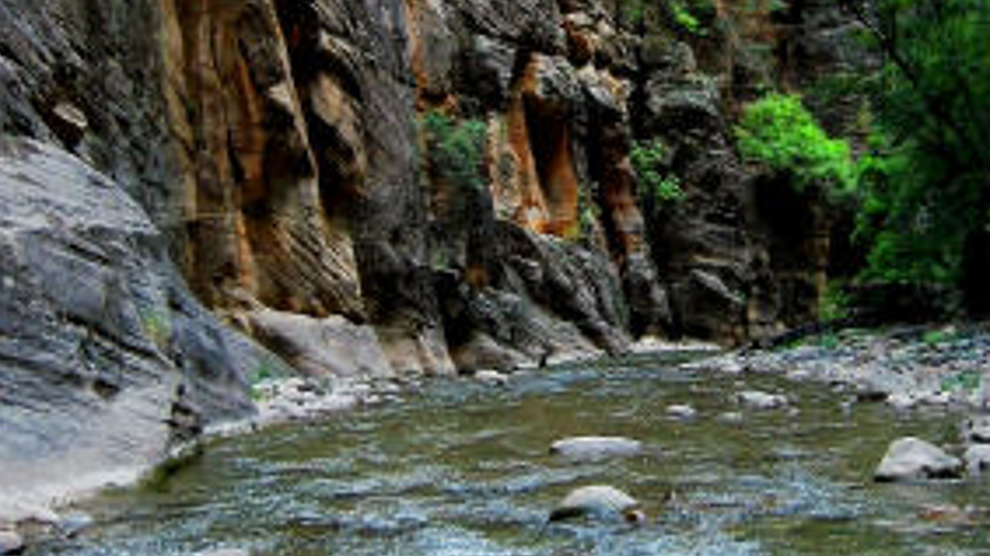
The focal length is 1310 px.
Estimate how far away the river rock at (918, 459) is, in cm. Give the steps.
Edge pixels: (875, 467), (963, 465)
Physical size ≈ 37.3 cm
Size in the image = sqrt((963 - 875)^2 + (467 - 465)^2) = 88 px
Depth = focal length * physical size / size in the image = 1310 * 37.3 / 88 = 555.3 cm
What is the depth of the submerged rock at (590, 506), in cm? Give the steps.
Edge pixels: (548, 516), (644, 516)
Physical size ≈ 36.2 cm
Size in the image = 644 - 548 = 96 px
Depth = focal length * physical size / size in the image = 1310 * 36.2 / 96 = 494.0 cm
